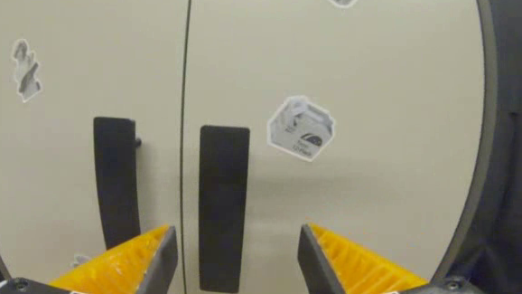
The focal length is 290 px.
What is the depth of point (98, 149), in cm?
16.7
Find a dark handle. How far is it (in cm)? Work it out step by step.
Location: (222, 182)
Opposite edges: (199, 208), (245, 210)
Size in the image = sqrt((245 - 199)**2 + (210 - 208)**2) = 46 px
Actual size ~ 3.1 cm
Depth = focal length * actual size / size in the image = 290 * 3.1 / 46 = 19.5 cm
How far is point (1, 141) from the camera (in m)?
0.22
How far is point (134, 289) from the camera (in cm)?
8.6
